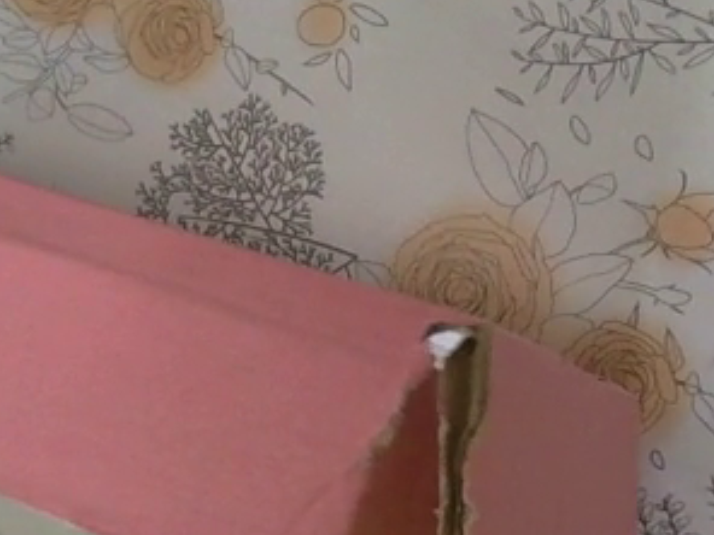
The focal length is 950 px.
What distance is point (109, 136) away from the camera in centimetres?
26.2

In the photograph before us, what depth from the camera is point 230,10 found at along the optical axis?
0.829 feet

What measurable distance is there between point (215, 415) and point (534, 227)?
0.511ft

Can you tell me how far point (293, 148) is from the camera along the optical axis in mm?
244

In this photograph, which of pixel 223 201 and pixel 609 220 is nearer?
pixel 609 220

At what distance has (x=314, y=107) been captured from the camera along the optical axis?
0.796 feet

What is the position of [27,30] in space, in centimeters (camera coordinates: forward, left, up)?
(27.3, 8.9, 6.5)

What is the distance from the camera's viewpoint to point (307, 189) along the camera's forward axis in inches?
9.51

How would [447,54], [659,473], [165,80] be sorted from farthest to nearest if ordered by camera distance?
[165,80] > [447,54] > [659,473]

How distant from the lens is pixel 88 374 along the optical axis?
0.271 ft

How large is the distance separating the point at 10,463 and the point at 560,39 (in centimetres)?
17.5

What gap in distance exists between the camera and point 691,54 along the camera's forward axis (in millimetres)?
212

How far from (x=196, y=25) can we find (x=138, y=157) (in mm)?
38

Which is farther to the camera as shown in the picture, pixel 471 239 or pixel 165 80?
pixel 165 80

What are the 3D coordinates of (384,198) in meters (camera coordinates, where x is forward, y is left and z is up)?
(0.234, -0.007, 0.017)

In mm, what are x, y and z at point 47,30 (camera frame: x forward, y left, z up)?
(271, 83, 64)

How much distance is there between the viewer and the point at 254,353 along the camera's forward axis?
0.078 meters

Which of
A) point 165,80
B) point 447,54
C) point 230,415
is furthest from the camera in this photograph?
point 165,80

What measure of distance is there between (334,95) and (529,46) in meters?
0.050

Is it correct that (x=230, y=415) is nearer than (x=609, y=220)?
Yes

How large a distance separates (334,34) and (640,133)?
0.081 metres

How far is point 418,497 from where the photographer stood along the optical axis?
75mm

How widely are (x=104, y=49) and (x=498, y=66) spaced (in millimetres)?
108
